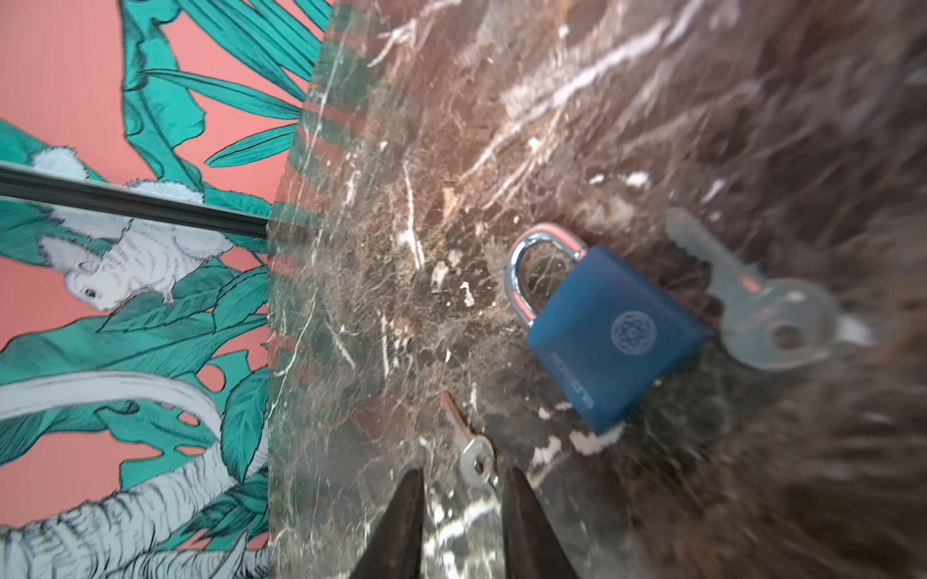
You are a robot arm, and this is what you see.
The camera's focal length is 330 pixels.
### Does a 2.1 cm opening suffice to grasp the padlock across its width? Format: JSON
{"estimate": false}

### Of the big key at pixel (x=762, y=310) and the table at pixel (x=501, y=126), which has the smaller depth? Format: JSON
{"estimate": "big key"}

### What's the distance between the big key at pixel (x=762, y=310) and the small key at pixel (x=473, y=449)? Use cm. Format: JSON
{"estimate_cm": 10.9}

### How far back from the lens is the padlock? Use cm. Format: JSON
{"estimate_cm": 8.3}

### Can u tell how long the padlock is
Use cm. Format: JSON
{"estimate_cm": 5.9}

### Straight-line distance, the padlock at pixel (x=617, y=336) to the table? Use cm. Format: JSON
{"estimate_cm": 10.1}

